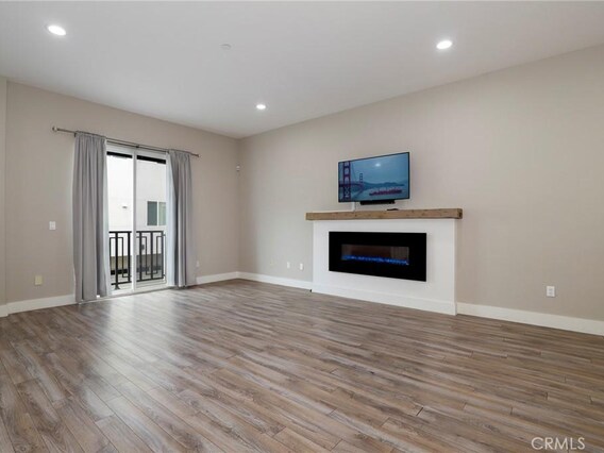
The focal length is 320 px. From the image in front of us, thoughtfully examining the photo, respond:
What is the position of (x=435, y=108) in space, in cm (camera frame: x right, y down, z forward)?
(181, -160, 440)

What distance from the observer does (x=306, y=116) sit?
18.2 feet

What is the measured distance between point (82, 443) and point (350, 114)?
5.08 metres

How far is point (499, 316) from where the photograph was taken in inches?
154

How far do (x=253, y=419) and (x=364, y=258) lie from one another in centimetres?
335

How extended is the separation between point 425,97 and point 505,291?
274cm

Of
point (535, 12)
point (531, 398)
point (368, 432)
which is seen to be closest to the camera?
point (368, 432)

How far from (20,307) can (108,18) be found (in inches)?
148

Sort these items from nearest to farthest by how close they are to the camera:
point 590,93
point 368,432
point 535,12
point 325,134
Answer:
point 368,432 → point 535,12 → point 590,93 → point 325,134

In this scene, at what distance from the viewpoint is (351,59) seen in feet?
11.8

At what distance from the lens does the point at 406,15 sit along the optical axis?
9.43 ft

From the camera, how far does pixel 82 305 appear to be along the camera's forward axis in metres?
4.33

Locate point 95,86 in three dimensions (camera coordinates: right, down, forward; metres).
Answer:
(-2.80, -1.89, 4.13)

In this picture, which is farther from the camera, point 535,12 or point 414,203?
point 414,203

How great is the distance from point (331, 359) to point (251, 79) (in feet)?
11.2

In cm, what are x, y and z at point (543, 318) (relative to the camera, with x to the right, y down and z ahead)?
(270, 103, 367)

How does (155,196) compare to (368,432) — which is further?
(155,196)

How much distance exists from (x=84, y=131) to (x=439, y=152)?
16.9 ft

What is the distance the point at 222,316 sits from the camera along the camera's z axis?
3.92 m

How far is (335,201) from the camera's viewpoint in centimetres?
538

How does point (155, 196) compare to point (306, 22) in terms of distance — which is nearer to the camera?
point (306, 22)

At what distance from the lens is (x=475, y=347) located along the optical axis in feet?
9.82

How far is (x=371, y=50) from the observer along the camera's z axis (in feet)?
11.3
